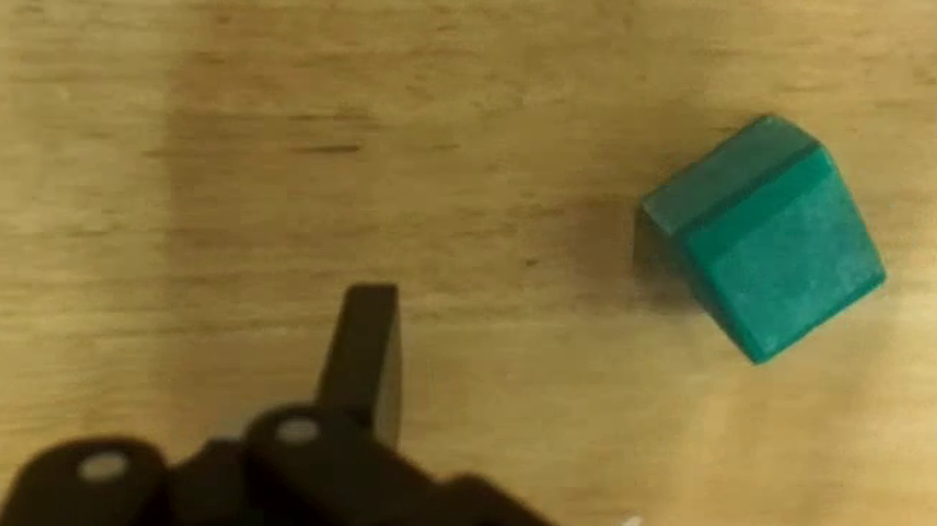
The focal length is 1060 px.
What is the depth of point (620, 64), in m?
0.206
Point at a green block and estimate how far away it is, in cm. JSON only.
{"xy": [785, 257], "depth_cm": 20.1}
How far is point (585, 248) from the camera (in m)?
0.220
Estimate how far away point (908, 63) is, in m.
0.219
